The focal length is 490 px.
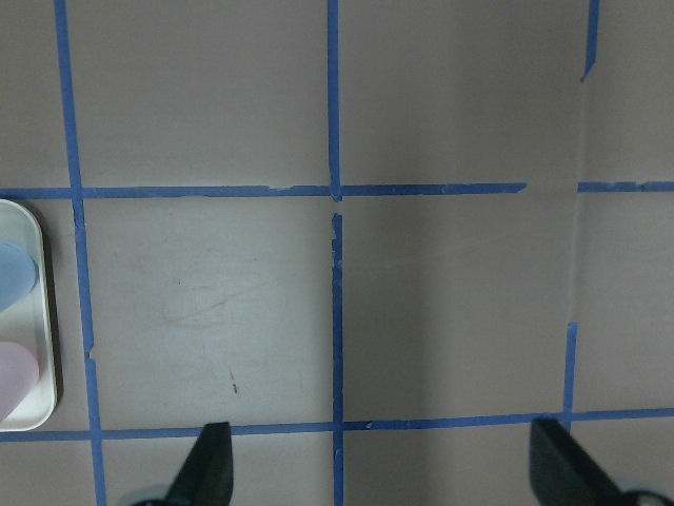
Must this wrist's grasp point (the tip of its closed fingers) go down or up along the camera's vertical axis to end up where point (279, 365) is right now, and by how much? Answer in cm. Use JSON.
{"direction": "down", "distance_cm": 5.3}

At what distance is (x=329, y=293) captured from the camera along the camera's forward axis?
481 millimetres

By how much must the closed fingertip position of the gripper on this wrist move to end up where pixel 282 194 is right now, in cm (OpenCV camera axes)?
(-6.7, -11.5, 30.5)

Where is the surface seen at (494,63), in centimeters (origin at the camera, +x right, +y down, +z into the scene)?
(14.5, -18.0, 45.8)

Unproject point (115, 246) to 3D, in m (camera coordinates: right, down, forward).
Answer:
(-0.213, -0.008, 0.463)

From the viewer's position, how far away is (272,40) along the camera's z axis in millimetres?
444

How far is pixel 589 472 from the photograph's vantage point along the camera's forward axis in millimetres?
114

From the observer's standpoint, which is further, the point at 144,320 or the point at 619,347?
the point at 619,347

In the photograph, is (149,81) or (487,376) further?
(487,376)

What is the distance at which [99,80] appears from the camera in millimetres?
440

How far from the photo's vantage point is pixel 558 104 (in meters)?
0.467

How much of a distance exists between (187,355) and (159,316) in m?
0.047

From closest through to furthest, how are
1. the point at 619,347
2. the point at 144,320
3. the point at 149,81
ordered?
the point at 149,81 → the point at 144,320 → the point at 619,347

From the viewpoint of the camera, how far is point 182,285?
0.472m

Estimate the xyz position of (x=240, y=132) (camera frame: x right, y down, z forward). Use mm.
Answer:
(-92, -114, 454)

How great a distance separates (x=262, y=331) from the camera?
48.3 cm

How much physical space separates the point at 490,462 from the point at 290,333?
0.254 meters

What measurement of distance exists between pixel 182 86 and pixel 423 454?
0.435 meters

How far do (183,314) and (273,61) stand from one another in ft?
0.832

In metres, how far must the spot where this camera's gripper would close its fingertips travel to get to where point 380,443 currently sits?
0.374

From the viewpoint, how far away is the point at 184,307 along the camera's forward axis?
475 mm

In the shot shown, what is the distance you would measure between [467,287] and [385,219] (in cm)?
10.7

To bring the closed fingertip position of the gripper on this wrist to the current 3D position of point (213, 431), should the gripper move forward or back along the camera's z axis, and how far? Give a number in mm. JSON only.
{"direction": "back", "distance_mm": 19}

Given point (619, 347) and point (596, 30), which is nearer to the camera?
point (596, 30)

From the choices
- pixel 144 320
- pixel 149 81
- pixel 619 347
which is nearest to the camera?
pixel 149 81

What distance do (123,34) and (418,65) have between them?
0.880 ft

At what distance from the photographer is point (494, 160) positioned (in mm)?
472
